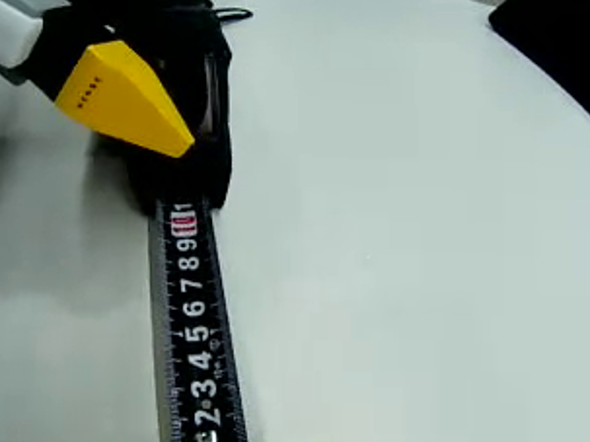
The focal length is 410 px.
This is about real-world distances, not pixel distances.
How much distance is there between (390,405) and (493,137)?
0.712 feet

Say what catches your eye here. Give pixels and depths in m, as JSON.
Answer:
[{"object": "blade", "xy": [193, 345], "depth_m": 0.127}]

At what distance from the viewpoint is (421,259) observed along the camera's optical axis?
7.36 inches

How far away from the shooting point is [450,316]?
0.169 m

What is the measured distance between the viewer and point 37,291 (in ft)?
0.468

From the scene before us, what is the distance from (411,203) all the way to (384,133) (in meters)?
0.058

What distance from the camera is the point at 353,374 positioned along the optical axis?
0.476ft

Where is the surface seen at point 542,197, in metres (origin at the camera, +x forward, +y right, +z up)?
(0.242, 0.168, 0.019)

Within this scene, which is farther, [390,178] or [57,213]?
[390,178]

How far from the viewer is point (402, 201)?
0.211 metres

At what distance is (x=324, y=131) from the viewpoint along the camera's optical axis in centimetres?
23.9

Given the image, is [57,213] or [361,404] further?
[57,213]

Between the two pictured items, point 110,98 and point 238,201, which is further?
point 238,201

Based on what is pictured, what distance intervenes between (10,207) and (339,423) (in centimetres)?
17.9

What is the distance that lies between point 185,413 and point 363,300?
3.38 inches

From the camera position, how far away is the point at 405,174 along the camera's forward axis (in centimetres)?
22.5

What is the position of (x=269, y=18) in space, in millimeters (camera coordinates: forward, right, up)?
(350, -15, 187)

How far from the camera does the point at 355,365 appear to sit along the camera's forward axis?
148 mm
